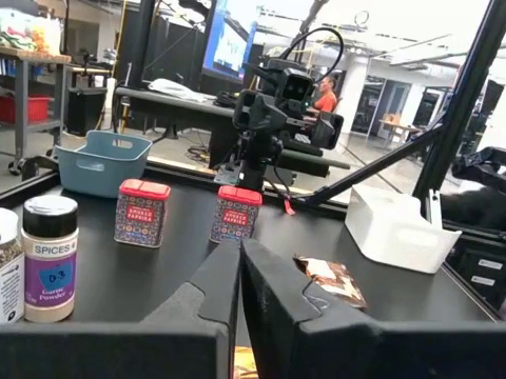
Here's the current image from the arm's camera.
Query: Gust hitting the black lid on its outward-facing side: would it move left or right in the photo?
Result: right
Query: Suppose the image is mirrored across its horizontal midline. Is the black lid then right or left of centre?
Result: left
